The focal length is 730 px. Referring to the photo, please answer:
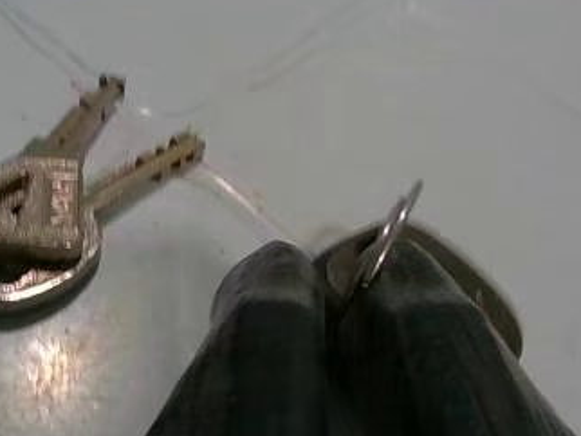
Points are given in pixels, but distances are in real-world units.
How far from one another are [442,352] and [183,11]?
13.0cm

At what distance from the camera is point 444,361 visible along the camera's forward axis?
69mm

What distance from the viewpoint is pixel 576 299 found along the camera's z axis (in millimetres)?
148

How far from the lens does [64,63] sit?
146 millimetres

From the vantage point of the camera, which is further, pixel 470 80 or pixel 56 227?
pixel 470 80

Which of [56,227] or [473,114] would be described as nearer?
[56,227]

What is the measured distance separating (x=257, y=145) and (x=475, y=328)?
0.265 feet

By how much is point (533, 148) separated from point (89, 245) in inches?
4.54

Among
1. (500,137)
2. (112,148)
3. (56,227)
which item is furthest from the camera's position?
(500,137)

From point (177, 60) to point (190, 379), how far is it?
101 mm

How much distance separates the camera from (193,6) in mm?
181

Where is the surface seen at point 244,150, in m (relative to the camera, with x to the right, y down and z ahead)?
(-0.009, -0.013, 0.144)

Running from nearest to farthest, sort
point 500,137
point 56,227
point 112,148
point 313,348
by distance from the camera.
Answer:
point 313,348
point 56,227
point 112,148
point 500,137

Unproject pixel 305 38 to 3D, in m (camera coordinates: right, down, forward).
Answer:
(0.004, -0.045, 0.185)

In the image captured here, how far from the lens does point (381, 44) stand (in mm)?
195

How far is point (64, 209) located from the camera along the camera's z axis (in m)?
0.11

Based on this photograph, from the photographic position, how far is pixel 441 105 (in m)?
0.18

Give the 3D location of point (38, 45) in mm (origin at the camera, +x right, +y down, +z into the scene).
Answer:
(-51, -35, 148)

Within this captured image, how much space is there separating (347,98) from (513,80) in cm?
5.9

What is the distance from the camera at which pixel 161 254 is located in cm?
12.1

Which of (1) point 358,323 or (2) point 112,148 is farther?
(2) point 112,148

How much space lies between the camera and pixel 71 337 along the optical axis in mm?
105

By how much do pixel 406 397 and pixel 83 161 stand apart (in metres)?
0.08
